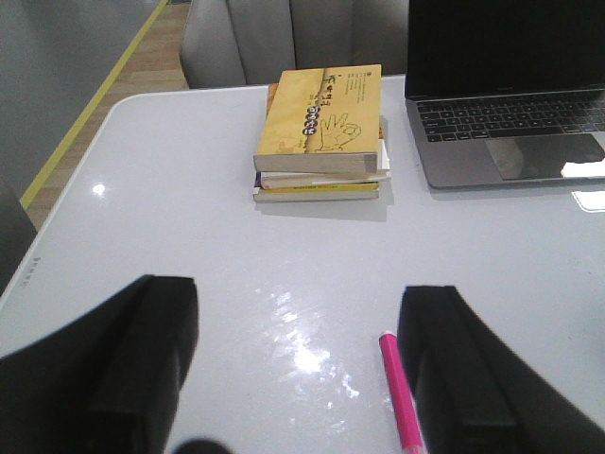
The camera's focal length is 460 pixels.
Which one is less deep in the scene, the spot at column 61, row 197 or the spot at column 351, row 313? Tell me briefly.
the spot at column 351, row 313
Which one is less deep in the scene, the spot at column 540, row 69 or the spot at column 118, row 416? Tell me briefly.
the spot at column 118, row 416
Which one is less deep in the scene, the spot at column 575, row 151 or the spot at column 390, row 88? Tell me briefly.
the spot at column 575, row 151
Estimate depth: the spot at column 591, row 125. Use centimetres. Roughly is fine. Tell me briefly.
Roughly 62 centimeters from the viewpoint.
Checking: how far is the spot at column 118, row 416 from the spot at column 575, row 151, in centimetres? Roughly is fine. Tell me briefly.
I get 64 centimeters.
